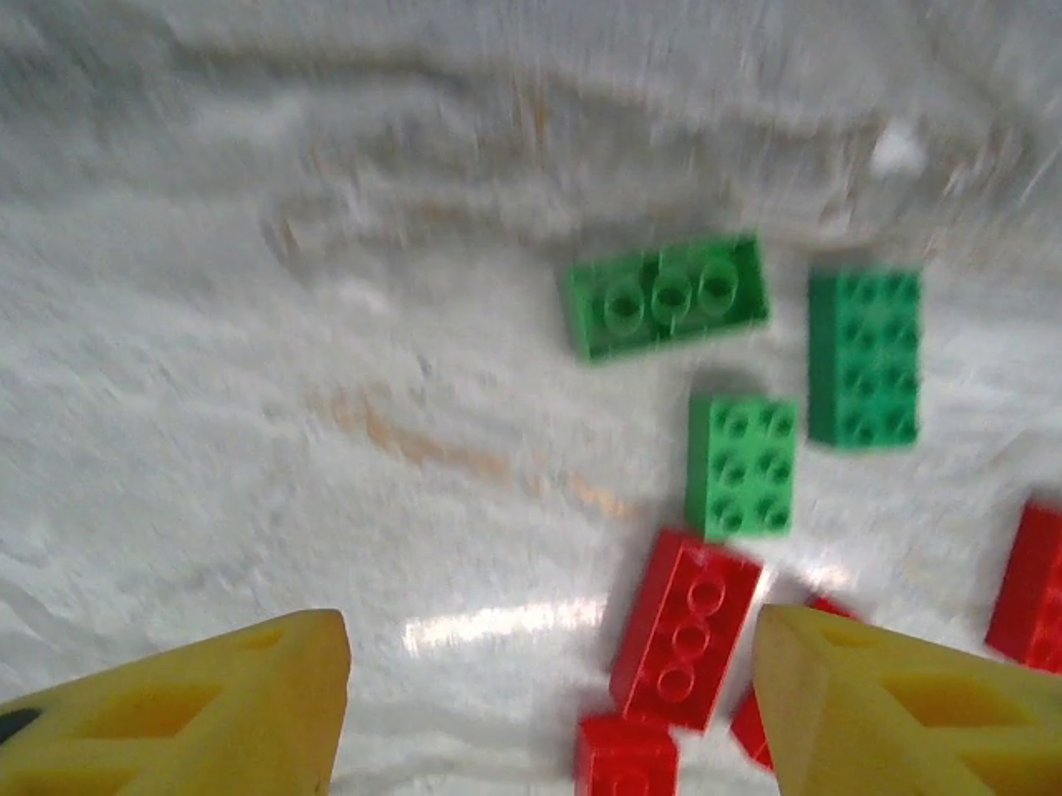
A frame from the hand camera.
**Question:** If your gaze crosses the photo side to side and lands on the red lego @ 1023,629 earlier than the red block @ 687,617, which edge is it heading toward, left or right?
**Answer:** Left.

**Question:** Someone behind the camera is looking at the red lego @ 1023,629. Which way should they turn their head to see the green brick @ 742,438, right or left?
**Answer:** Left.

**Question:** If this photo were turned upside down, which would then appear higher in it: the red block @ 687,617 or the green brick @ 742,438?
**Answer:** The red block.

